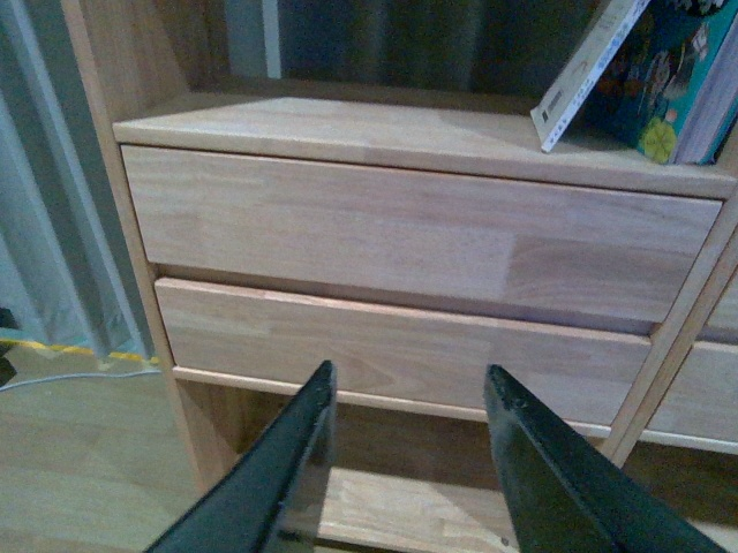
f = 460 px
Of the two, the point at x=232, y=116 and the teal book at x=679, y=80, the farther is the point at x=232, y=116.
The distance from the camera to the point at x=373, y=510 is 31 inches.
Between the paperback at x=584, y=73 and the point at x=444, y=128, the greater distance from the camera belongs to the point at x=444, y=128.
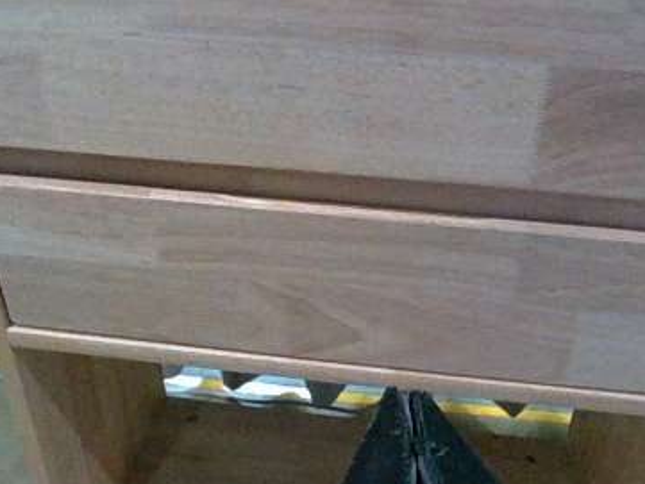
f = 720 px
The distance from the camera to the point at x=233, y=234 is 20 inches.
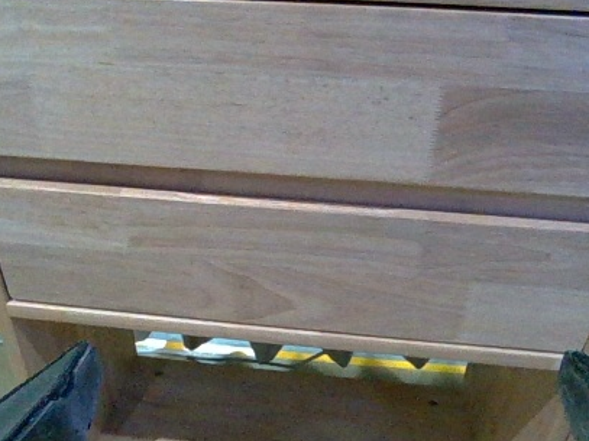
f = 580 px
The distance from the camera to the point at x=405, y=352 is 21 inches.
